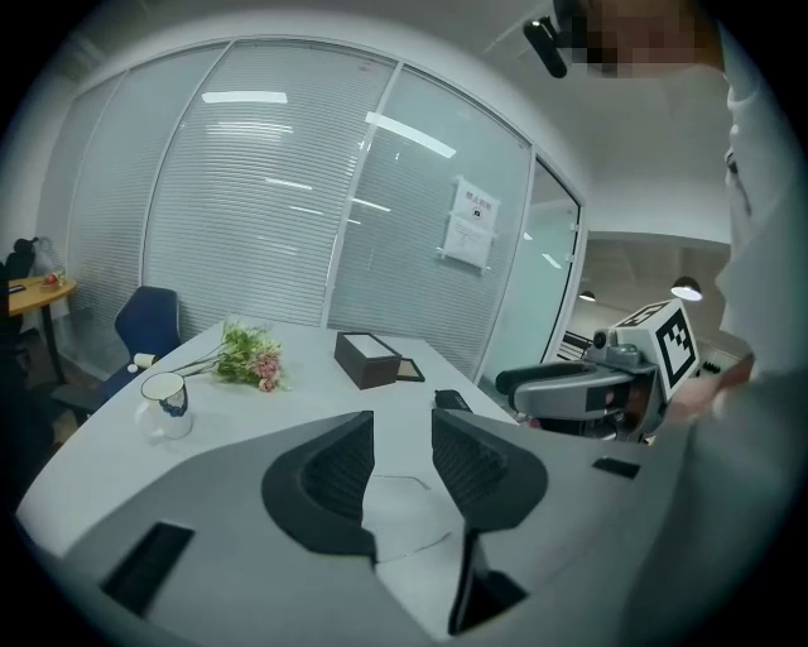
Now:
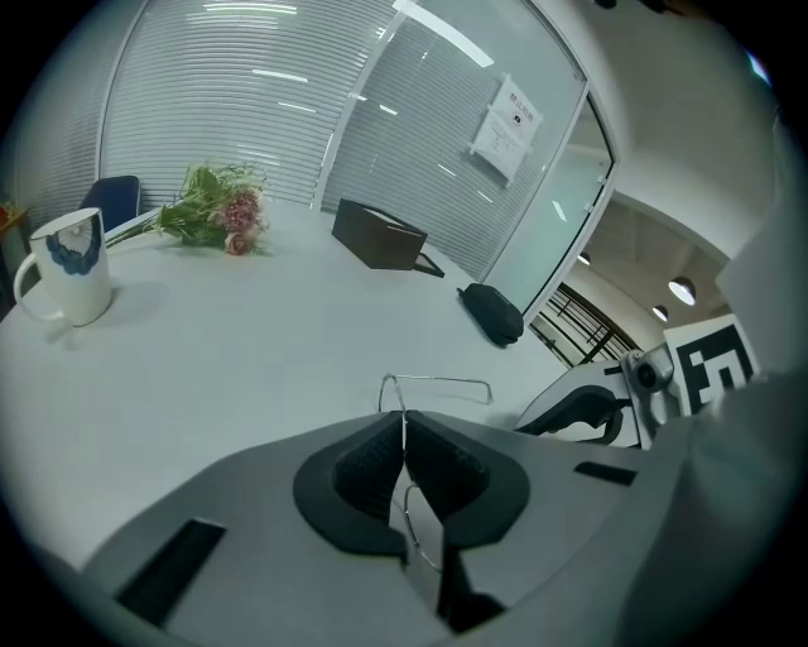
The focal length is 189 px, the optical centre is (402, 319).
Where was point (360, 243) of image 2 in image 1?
[353, 370]
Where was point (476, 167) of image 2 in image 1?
[450, 266]
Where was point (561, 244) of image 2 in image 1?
[555, 300]
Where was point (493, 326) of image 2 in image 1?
hidden
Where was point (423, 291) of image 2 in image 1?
[405, 399]
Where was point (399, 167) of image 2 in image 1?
[386, 283]
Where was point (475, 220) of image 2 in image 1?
[460, 310]
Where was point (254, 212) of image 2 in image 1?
[276, 365]
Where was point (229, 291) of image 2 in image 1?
[267, 423]
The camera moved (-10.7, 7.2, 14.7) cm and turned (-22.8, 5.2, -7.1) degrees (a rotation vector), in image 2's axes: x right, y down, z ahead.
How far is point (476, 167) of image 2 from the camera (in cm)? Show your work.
Match in image 1: (450, 266)
Lens distortion: too large to triangulate
Depth ≈ 75.0 cm
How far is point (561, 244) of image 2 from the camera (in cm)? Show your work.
Match in image 1: (555, 300)
Lens distortion: too large to triangulate
Depth ≈ 144.6 cm
